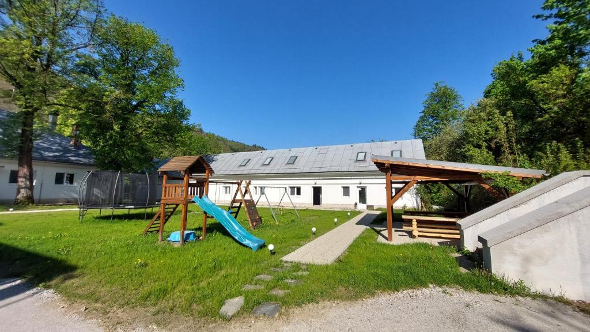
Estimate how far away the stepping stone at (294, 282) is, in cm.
451.6
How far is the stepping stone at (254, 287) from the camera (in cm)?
423.2
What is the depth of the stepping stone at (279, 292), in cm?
405.5
